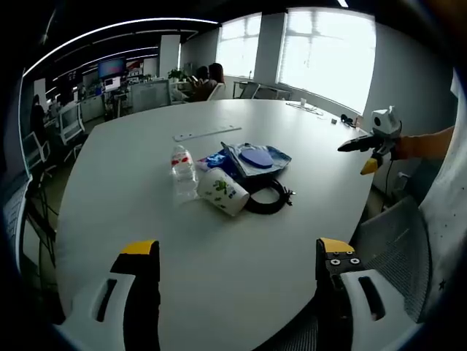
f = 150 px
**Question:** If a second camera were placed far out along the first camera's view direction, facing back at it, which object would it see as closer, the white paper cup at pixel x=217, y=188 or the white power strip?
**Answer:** the white power strip

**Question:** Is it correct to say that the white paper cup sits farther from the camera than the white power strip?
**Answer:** no

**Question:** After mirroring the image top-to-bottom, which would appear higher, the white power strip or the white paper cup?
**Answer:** the white paper cup

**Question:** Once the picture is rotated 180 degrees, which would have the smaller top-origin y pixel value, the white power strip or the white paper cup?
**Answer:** the white paper cup

